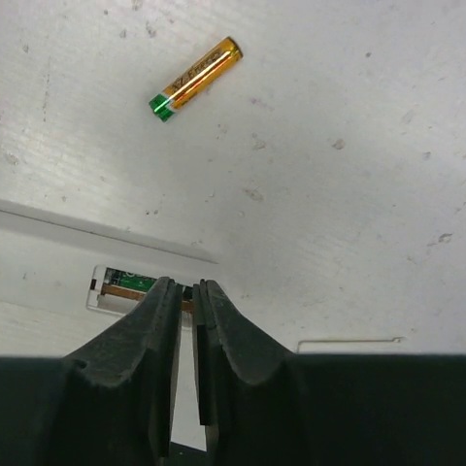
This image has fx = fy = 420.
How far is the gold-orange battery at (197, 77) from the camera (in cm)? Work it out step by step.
Actual size ~ 4.2 cm
Endpoints: (155, 113), (237, 45)
Size in pixels = sqrt((237 - 155)**2 + (113 - 45)**2) = 107 px
Distance from the camera = focal length * actual size / size in pixels = 420 * 4.2 / 107 = 16.5 cm
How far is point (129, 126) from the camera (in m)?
0.184
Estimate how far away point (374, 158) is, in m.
0.196
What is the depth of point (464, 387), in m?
0.032
